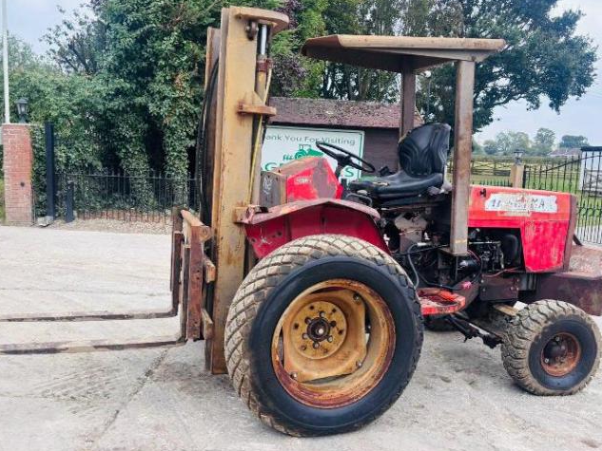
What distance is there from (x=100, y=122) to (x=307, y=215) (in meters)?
10.7

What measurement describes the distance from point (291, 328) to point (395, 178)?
1.51 m

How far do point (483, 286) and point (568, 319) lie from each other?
27.4 inches

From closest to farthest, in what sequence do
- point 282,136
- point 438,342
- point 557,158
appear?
point 438,342 → point 282,136 → point 557,158

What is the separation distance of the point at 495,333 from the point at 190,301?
8.54 ft

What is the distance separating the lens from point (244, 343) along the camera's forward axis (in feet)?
11.3

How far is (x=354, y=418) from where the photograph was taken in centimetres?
375

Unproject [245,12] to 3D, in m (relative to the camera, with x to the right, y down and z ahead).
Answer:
(-0.34, -1.32, 3.75)

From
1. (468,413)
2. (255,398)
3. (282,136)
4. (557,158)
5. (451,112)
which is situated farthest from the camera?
(557,158)

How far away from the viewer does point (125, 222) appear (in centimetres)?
1250

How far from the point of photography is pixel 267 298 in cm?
346

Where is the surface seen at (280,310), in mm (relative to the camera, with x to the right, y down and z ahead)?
(-121, 487, 3498)

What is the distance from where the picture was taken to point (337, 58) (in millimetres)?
5090

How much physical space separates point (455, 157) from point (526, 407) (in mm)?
1903

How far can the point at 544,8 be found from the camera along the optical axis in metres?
33.2

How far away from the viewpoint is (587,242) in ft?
46.5

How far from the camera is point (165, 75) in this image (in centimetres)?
1318

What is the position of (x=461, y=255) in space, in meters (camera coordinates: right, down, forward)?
(1.23, 0.23, 4.70)

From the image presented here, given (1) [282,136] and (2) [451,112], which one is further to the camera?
(2) [451,112]

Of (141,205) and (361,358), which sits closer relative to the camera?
(361,358)

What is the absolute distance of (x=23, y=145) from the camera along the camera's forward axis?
463 inches

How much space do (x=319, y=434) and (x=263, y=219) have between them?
4.40ft

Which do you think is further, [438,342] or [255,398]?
[438,342]
